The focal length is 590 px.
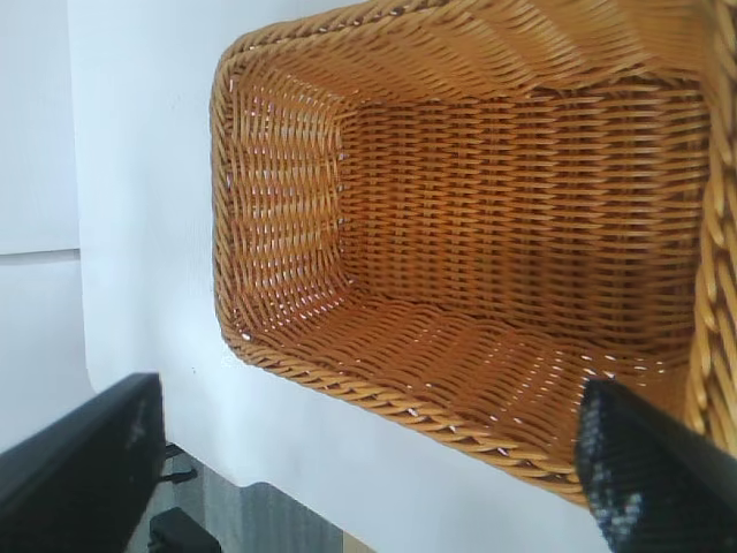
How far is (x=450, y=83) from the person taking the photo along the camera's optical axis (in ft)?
0.97

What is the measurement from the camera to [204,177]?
528 mm

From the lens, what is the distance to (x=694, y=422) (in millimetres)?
178

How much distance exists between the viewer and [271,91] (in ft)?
1.12

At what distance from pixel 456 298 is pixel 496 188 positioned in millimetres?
65

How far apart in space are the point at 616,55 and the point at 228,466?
0.47m

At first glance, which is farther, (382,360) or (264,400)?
(264,400)

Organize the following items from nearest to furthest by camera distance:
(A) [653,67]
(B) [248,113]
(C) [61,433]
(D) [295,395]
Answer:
(C) [61,433], (A) [653,67], (B) [248,113], (D) [295,395]

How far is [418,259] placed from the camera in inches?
13.50

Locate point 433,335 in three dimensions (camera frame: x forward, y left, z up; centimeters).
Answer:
(31.6, -3.3, -3.9)

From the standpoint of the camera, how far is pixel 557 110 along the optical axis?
27.7 centimetres

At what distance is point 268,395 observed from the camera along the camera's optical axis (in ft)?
1.61

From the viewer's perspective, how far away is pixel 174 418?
617 millimetres

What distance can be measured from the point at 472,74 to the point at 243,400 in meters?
0.36

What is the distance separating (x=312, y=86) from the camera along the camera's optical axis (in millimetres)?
343

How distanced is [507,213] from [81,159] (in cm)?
60.4

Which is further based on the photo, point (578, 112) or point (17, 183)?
point (17, 183)

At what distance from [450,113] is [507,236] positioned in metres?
0.07

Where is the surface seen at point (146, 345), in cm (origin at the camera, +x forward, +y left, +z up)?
(64.9, 24.5, -8.9)

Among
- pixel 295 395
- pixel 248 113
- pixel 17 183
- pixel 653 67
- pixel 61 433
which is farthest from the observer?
pixel 17 183

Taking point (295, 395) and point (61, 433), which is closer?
point (61, 433)

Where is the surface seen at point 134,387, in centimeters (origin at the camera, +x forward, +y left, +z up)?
(10.8, 4.3, -2.2)

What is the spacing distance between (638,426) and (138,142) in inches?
23.74
